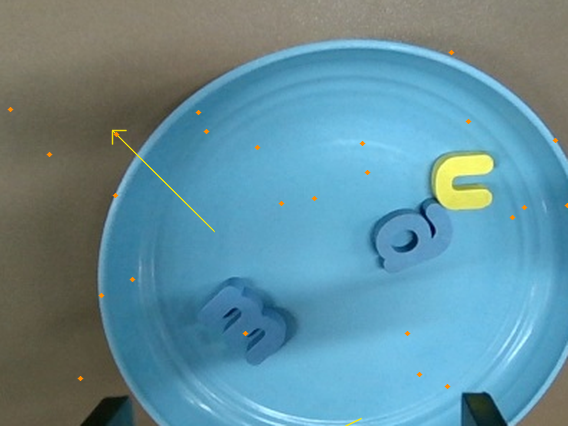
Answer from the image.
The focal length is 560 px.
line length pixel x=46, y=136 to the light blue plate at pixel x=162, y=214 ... 5.4 centimetres
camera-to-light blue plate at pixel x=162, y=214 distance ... 22.4 centimetres
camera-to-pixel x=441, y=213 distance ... 22.7 centimetres
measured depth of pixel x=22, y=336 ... 25.2 centimetres
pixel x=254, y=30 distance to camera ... 21.2 centimetres
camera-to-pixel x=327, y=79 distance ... 20.8 centimetres
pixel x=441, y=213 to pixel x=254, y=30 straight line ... 10.4 centimetres
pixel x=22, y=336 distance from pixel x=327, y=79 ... 17.1 centimetres
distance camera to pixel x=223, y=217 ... 23.1 centimetres
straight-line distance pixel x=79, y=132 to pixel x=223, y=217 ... 6.5 centimetres
